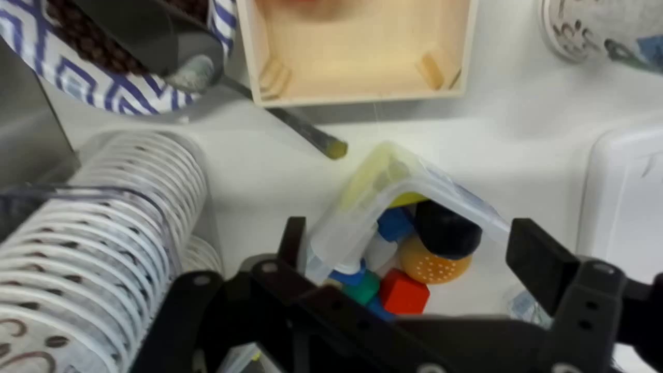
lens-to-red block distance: 377 mm
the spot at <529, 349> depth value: 85 mm
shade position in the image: can't see any shade
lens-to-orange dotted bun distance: 359 mm
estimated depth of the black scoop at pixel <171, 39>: 240 mm
